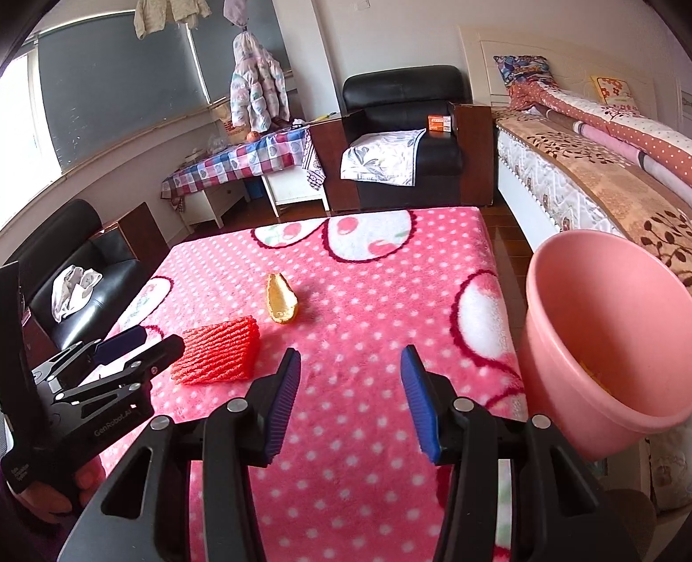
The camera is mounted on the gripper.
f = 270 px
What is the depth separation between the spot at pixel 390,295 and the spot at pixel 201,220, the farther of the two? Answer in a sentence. The depth gap between the spot at pixel 390,295 and the farther spot at pixel 201,220 is 1631 millimeters.
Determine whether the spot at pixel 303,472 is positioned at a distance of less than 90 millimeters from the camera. nope
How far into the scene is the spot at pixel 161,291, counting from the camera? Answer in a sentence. The scene depth at the spot at pixel 161,291 is 358 millimeters.
